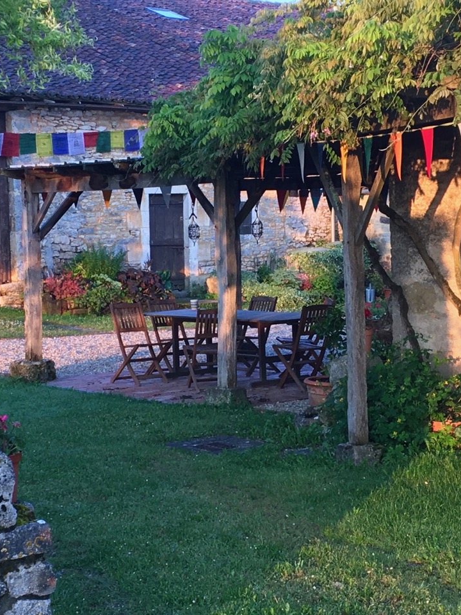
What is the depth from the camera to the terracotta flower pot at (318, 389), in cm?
763.7
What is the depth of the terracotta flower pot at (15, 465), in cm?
490.6
